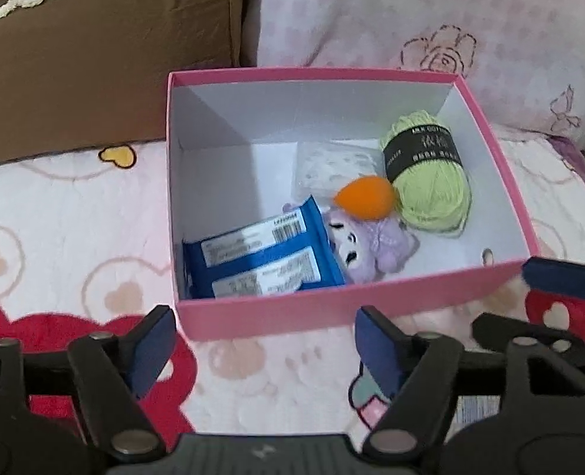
Depth to the green yarn ball at pixel [430, 184], please. Round it.
Somewhere near 39 cm.
From the camera's point of view, is the brown pillow at pixel [8, 25] more than 16 cm away?
Yes.
Which would the camera see as farther away: the pink box at pixel [339, 304] or the purple plush at pixel [366, 243]?
The purple plush sits farther back.
